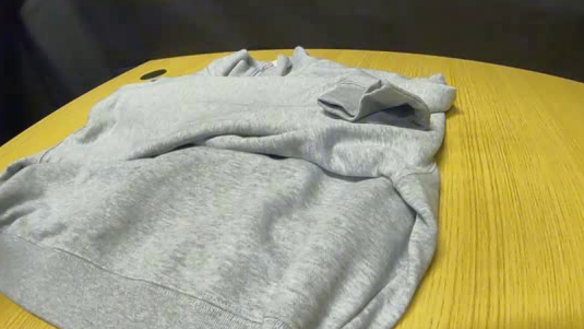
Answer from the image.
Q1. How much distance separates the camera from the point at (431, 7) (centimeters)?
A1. Roughly 57 cm from the viewpoint.

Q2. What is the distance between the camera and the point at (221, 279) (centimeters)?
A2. 18 cm from the camera.

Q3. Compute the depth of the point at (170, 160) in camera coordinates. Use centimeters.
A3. Close to 27 cm.

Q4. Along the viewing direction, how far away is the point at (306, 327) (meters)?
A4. It's roughly 0.14 m from the lens.

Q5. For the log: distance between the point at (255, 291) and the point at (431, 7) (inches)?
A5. About 25 in apart.

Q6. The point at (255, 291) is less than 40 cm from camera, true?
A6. yes

